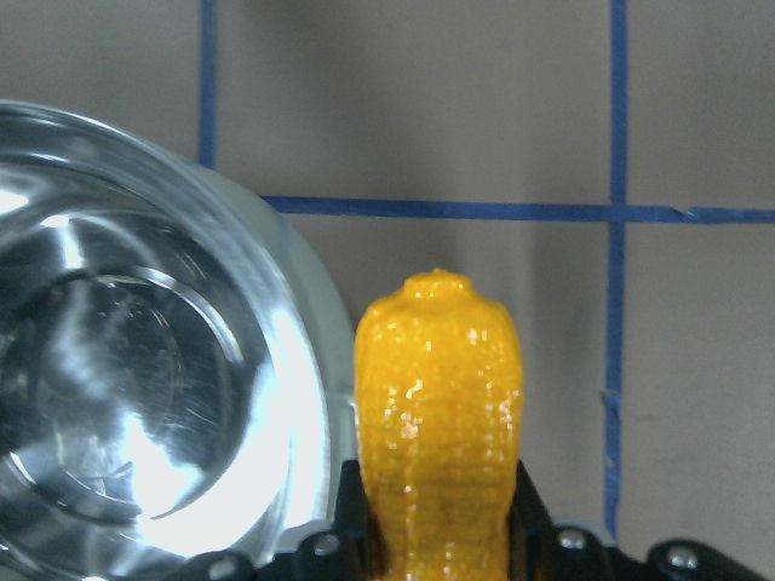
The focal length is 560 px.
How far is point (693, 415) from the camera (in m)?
0.328
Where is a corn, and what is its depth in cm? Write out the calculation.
Position in the image: (437, 347)
Opposite edges: (357, 425), (520, 425)
Span in the image = 520 - 357 = 163 px
Physical span ≈ 4.0 cm
Distance = focal length * physical span / span in the image = 560 * 4.0 / 163 = 13.7 cm
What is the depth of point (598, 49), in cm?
32.8
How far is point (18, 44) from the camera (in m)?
0.330
